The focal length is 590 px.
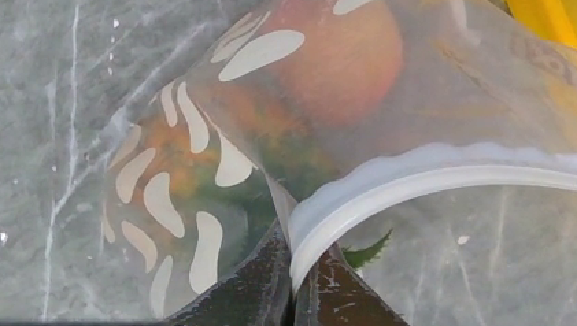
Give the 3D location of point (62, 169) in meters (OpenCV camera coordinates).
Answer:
(-0.135, 0.004, 0.366)

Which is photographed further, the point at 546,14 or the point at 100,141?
the point at 100,141

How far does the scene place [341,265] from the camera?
10.6 cm

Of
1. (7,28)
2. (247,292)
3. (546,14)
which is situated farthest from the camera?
(7,28)

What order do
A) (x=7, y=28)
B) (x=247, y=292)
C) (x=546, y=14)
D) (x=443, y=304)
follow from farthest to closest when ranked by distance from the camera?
(x=443, y=304), (x=7, y=28), (x=546, y=14), (x=247, y=292)

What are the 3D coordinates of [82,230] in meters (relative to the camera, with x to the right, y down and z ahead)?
(-0.123, 0.041, 0.367)

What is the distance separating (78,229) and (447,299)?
23.9 centimetres

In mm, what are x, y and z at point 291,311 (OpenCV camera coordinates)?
(1, 23, 92)

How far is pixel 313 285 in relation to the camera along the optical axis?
0.318ft

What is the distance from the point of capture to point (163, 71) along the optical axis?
0.37 meters

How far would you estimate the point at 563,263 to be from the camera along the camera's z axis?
401mm

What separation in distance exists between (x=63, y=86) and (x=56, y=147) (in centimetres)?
3.7

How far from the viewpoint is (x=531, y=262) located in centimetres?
39.8

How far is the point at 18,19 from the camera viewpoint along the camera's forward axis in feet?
1.20

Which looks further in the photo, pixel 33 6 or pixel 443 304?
pixel 443 304

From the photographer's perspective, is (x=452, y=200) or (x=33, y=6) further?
(x=452, y=200)

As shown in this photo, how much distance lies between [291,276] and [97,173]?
29.1 centimetres

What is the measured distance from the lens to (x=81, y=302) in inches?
14.39

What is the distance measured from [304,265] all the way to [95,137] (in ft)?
0.95

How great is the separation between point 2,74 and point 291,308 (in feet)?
1.08

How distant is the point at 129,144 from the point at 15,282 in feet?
0.35

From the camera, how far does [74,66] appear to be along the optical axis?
36.8cm

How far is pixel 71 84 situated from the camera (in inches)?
14.46
